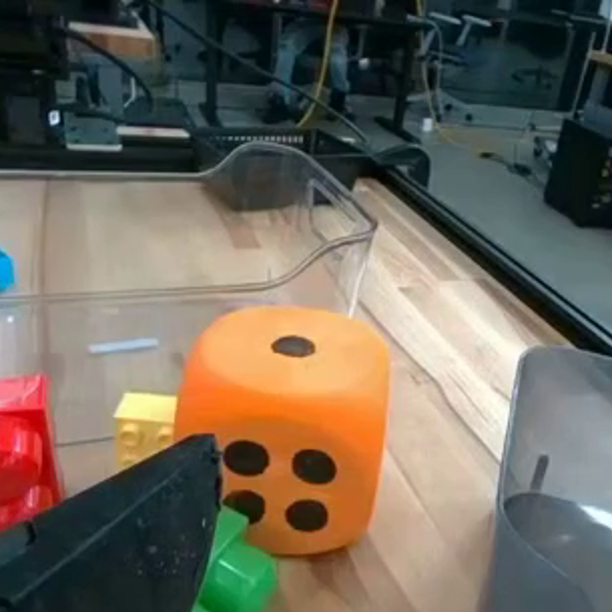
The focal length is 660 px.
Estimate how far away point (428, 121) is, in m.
4.902
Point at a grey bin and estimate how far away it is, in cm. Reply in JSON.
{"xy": [592, 524], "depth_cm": 31.9}
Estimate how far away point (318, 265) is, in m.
0.330
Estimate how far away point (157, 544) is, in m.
0.083
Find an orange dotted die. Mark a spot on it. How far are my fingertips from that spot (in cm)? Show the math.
Where the fingertips would meet: at (465, 470), depth ≈ 10.9 cm
Orange dotted die: at (283, 392), depth ≈ 23.9 cm
Ahead = object depth - fingertip depth = 23.9 - 10.9 = 13.0 cm
Right of the fingertips ≈ -5.4 cm
Down from the fingertips ≈ -0.6 cm
Distance = √(ahead² + right² + down²) = √(13.0² + (-5.4)² + (-0.6)²) = 14.1 cm
